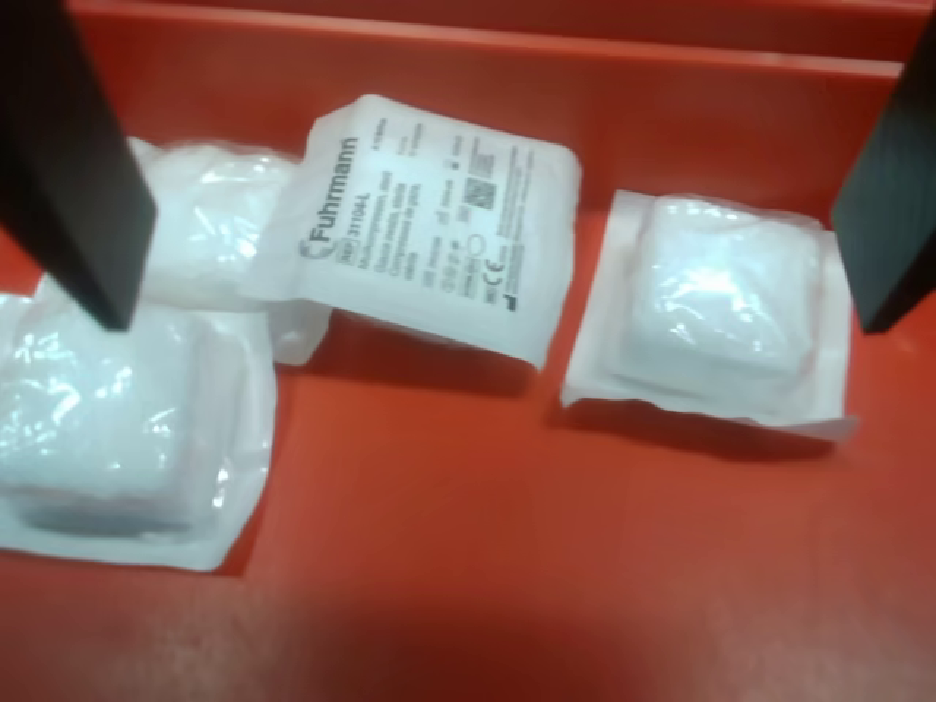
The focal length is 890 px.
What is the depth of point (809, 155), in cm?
24.8
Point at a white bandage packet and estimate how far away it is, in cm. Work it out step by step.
Position in the image: (720, 310)
Edges: (591, 294), (850, 330)
Size in pixels = sqrt((850 - 591)^2 + (330 - 294)^2) = 261 px
Actual size ≈ 7.1 cm
Distance = focal length * actual size / size in pixels = 890 * 7.1 / 261 = 24.2 cm
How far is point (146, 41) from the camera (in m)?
0.255
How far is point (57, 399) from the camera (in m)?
0.214
